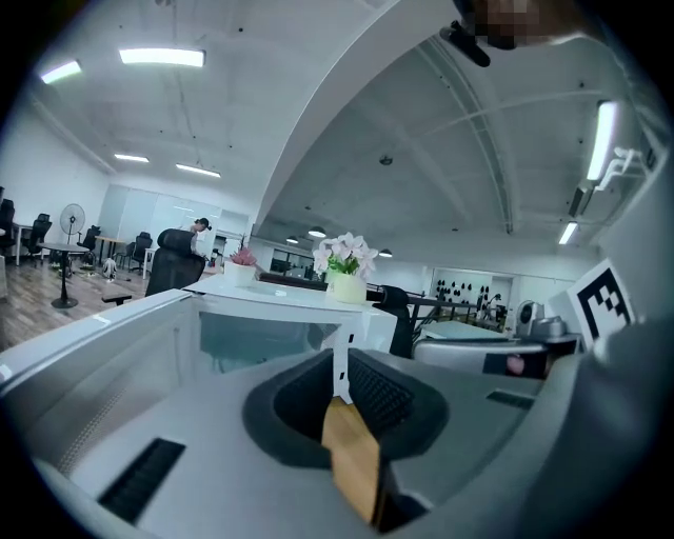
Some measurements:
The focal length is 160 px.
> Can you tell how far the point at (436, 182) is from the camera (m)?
2.27
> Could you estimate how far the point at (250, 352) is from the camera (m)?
0.41
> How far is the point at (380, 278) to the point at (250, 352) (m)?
5.42
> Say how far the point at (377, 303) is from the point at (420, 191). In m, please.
2.65
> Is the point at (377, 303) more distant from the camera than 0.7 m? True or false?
true
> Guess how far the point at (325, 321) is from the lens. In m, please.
0.31
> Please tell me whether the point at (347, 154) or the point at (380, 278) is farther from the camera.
point at (380, 278)
